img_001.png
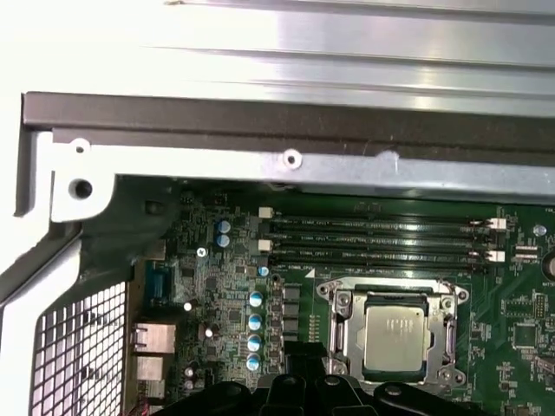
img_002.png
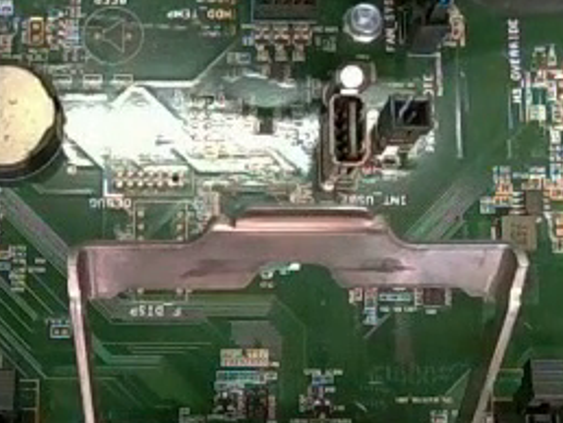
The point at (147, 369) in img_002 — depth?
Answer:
It's roughly 0.161 meters from the lens.
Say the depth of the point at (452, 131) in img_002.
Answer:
Depth: 0.179 meters.
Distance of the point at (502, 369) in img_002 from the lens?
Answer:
I'd say 0.168 meters.
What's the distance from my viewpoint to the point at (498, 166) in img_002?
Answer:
It's 0.178 meters away.
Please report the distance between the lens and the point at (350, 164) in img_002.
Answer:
0.161 meters or so.
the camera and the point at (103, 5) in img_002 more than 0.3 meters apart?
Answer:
No
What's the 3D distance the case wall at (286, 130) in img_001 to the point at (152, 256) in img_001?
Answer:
I'd say 0.151 meters.
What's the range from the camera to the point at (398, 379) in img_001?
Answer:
Approximately 0.223 meters.
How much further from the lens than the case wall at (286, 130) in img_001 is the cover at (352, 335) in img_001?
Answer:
Depth difference is 0.142 meters.
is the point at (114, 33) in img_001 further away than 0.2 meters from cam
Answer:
Yes
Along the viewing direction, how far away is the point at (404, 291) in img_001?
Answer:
It's about 0.227 meters away.
